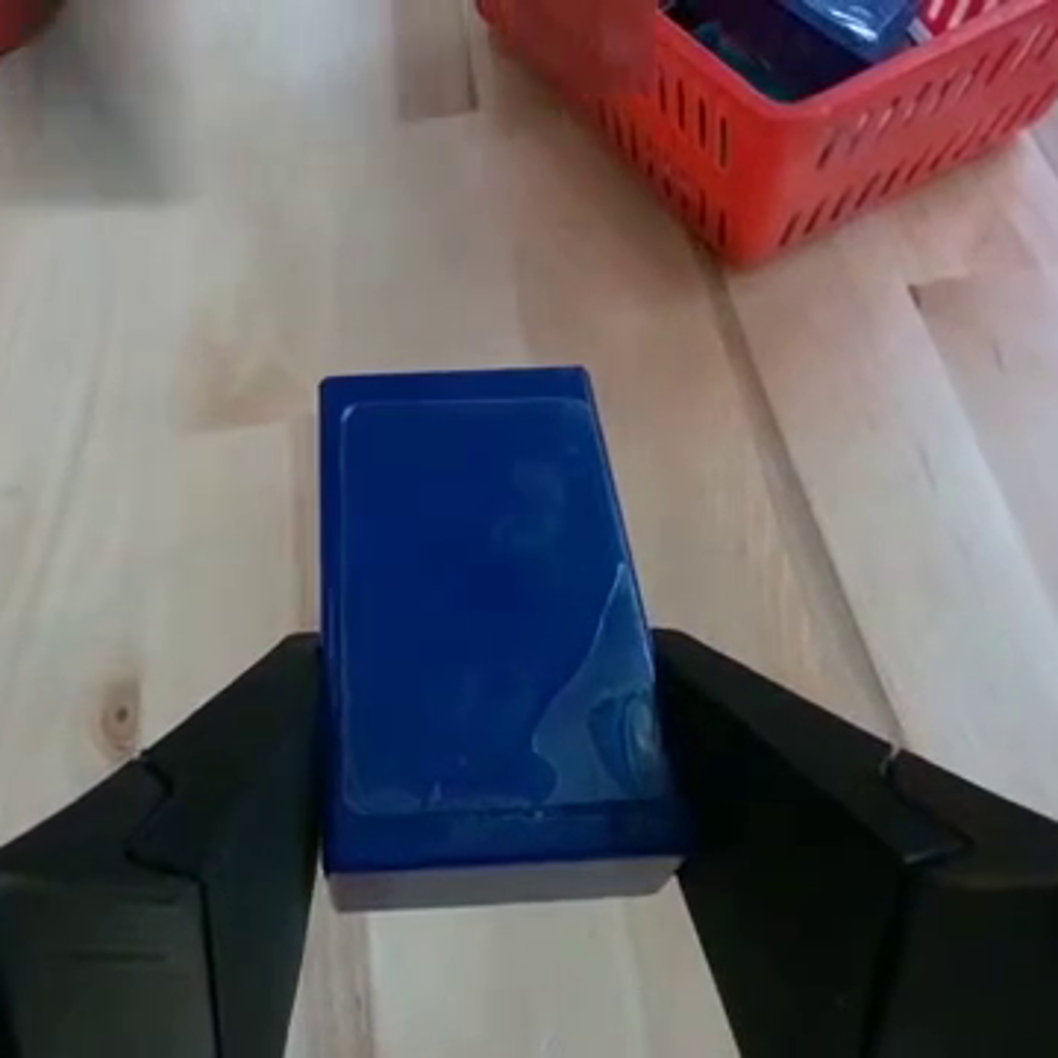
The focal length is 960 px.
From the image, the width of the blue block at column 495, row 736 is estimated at 33 mm.
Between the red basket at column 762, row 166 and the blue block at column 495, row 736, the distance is 149 mm.
